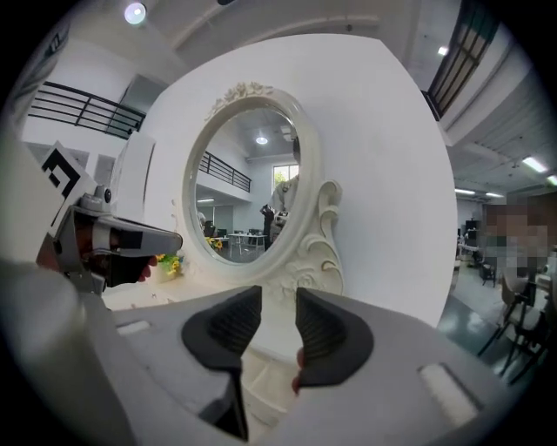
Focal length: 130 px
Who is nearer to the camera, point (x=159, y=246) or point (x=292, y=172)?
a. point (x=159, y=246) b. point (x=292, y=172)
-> a.
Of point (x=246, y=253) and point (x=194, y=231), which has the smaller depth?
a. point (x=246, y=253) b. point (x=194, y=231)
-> a.
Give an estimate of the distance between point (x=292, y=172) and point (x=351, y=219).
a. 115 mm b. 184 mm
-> b.
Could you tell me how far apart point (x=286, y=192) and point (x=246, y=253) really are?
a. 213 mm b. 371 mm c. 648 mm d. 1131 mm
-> a.
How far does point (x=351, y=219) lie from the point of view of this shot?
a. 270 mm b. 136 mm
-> a.
